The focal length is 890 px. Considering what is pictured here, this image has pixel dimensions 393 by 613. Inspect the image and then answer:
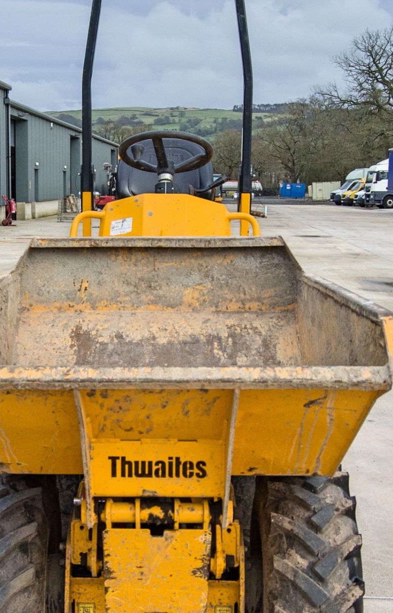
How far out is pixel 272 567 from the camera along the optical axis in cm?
294

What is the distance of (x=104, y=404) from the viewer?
2509 millimetres

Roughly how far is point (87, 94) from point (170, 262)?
6.67 ft

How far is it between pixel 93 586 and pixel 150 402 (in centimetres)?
88

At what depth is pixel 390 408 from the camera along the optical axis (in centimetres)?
779

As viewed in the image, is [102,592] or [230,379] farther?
[102,592]

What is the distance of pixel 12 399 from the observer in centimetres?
248

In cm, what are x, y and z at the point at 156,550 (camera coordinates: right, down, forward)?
(-12, 76, 273)

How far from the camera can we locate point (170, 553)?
2.73m

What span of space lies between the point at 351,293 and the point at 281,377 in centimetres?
101

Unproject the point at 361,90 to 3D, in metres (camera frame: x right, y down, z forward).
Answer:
(10.39, -13.60, 57.87)

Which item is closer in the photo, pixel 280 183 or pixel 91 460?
pixel 91 460

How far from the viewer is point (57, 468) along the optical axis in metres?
2.75

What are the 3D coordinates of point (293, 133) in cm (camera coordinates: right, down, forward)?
(714, -1272, 6727)

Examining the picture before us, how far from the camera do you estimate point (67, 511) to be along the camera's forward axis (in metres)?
3.72

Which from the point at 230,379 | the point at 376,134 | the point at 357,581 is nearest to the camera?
the point at 230,379

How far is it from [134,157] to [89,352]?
86.9 inches

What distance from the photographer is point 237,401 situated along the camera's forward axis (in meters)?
2.46

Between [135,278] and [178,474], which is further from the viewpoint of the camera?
[135,278]

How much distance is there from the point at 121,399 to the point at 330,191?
59495 millimetres

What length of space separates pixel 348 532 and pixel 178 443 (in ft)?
2.37

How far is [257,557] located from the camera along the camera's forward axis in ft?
10.5

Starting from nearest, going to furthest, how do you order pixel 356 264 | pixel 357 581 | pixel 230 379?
pixel 230 379 < pixel 357 581 < pixel 356 264
